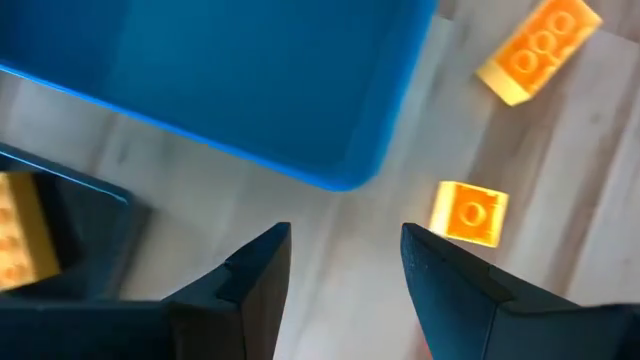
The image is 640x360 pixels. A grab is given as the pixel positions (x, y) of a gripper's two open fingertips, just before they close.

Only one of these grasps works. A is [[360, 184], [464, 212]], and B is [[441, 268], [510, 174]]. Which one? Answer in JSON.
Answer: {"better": "B", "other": "finger_hits_object"}

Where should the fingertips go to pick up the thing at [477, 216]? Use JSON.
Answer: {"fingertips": [[441, 257], [472, 165]]}

